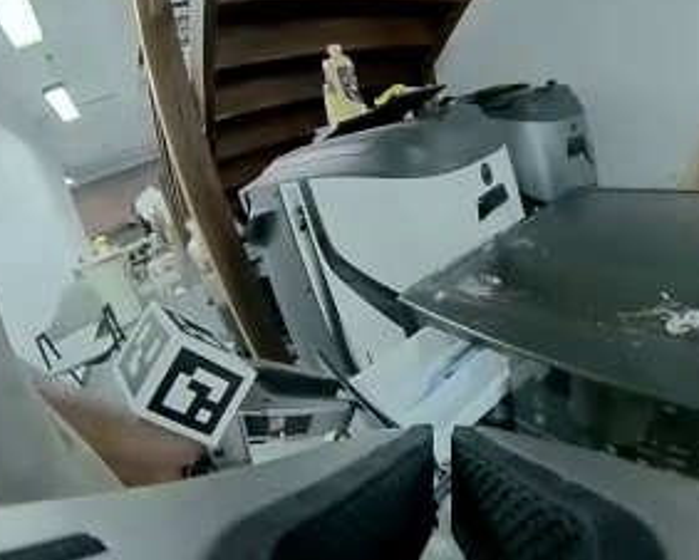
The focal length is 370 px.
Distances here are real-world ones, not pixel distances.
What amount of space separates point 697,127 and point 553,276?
131.5 centimetres

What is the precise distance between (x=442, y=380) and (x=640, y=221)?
41.8 centimetres

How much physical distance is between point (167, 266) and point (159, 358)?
15.343ft

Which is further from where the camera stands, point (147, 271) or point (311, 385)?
point (147, 271)

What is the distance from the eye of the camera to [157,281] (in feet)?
14.632

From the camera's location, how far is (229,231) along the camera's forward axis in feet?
5.867

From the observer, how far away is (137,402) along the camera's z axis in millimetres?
251

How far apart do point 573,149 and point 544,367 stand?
1.244m

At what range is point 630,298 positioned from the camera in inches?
12.82

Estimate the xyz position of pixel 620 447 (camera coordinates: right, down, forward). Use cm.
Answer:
(22.5, 15.3, 25.5)

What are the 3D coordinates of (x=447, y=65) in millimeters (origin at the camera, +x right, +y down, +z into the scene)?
(512, -1226, 1875)

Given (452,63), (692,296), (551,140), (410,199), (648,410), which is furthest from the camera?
(452,63)

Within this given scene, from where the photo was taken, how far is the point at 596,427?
0.273 metres

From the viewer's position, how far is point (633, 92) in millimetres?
1115

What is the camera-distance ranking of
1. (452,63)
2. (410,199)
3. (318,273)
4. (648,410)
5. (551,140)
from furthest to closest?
(452,63) → (551,140) → (318,273) → (410,199) → (648,410)

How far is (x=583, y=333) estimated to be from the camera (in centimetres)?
31.0

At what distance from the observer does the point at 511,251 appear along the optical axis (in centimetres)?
53.6

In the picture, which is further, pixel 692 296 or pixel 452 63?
pixel 452 63

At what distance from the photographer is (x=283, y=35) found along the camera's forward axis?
4.820 feet

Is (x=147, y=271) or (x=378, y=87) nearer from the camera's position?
(x=378, y=87)

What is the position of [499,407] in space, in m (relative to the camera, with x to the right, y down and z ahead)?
(0.162, 0.147, 0.385)

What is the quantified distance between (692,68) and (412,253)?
135.1 centimetres

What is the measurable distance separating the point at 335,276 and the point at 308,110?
1.441 m
